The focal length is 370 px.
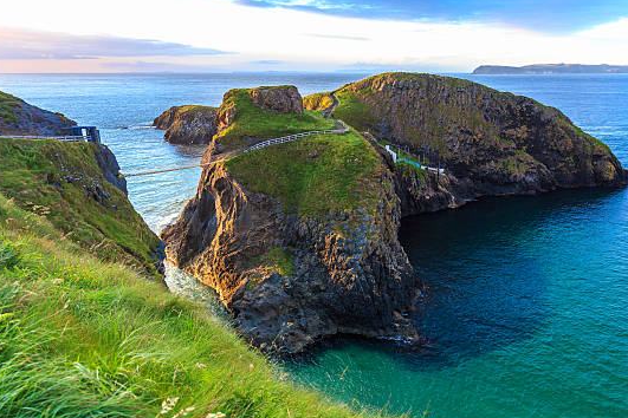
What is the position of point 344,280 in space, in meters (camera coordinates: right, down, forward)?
(3.14, 7.17, 36.93)

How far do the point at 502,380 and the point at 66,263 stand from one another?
31374 mm

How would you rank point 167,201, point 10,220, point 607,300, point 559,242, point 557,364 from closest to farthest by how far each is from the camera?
point 10,220, point 557,364, point 607,300, point 559,242, point 167,201

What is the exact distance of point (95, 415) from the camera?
3934mm

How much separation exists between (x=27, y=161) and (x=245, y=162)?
23385mm

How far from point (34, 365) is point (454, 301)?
4112cm

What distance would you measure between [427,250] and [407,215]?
17573 mm

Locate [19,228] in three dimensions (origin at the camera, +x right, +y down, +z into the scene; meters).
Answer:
(-12.84, 0.86, 16.73)

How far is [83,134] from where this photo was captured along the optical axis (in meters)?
38.6

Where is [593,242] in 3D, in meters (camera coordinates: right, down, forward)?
(40.88, 4.93, 52.67)

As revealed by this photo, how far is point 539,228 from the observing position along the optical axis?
199ft

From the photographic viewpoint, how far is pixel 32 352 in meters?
4.94

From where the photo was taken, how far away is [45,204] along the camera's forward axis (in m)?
25.4

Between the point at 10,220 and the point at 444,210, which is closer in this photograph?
the point at 10,220

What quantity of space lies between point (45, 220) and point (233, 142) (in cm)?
3488

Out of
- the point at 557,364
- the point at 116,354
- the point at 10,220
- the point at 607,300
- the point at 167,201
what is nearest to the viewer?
the point at 116,354

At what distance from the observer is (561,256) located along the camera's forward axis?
49.2 m

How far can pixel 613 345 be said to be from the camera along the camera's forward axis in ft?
105

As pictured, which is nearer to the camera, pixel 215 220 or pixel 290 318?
pixel 290 318

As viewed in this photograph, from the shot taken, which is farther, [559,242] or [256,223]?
[559,242]

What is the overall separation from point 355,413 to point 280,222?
34.9 m

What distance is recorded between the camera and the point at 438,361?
31576 mm

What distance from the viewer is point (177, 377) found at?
5.58 m
